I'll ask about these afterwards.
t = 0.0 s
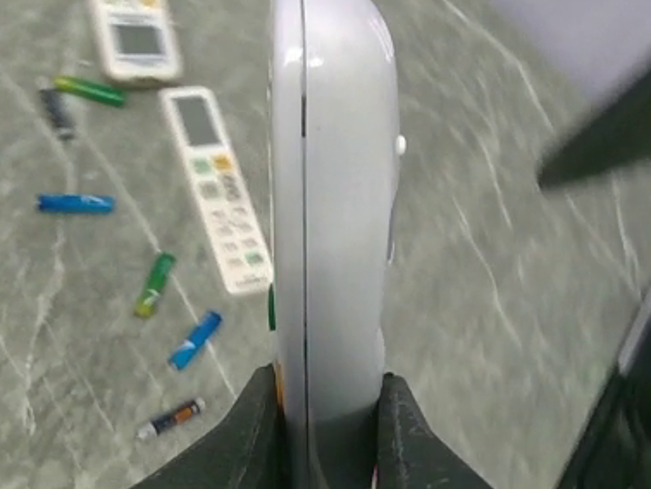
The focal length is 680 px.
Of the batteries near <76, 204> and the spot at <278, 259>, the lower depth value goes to the spot at <278, 259>.
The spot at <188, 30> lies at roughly 20.4 inches from the camera.
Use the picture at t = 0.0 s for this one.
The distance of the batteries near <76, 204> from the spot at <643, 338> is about 18.0 inches.
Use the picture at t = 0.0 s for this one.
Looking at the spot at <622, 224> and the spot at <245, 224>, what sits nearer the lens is the spot at <245, 224>.
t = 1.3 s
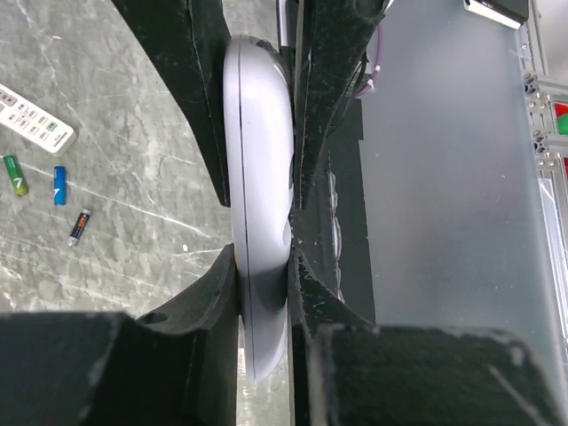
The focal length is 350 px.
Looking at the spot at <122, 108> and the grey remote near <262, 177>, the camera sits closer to the grey remote near <262, 177>.
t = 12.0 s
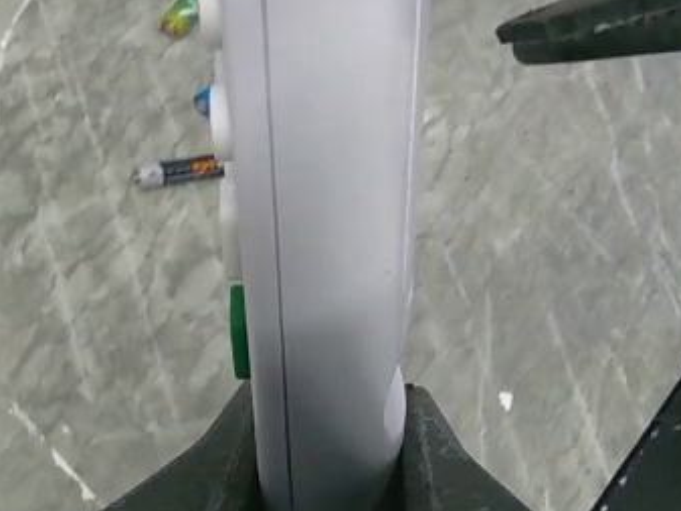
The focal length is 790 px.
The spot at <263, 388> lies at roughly 3.4 inches from the camera.
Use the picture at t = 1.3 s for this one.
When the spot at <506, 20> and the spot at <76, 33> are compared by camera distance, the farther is the spot at <506, 20>.
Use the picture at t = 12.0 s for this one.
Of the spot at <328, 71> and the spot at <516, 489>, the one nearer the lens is the spot at <328, 71>.
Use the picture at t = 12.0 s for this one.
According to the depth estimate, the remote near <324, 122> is 2.8 inches from the camera.
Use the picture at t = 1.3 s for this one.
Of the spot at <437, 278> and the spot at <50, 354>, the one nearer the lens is the spot at <50, 354>.
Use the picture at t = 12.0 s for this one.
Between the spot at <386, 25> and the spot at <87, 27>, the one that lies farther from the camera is the spot at <87, 27>.
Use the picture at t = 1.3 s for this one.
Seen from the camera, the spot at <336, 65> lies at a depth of 3.3 inches.
